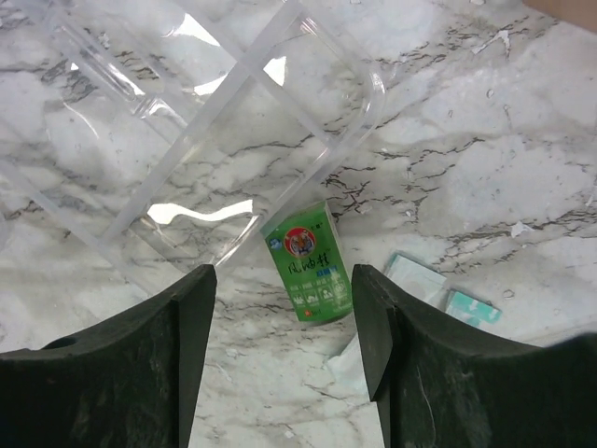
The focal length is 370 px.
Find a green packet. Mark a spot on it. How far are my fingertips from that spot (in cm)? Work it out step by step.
Where the fingertips would meet: at (283, 270), depth: about 14.9 cm
Green packet: at (303, 243), depth: about 17.7 cm
Ahead = object depth - fingertip depth = 17.7 - 14.9 = 2.8 cm
Right of the fingertips: about 0.8 cm
Down from the fingertips: about -1.0 cm
Distance = sqrt(ahead^2 + right^2 + down^2) = sqrt(2.8^2 + 0.8^2 + (-1.0)^2) = 3.1 cm
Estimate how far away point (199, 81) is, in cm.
17.7
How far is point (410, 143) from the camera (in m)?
0.176
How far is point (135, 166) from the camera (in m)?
0.195
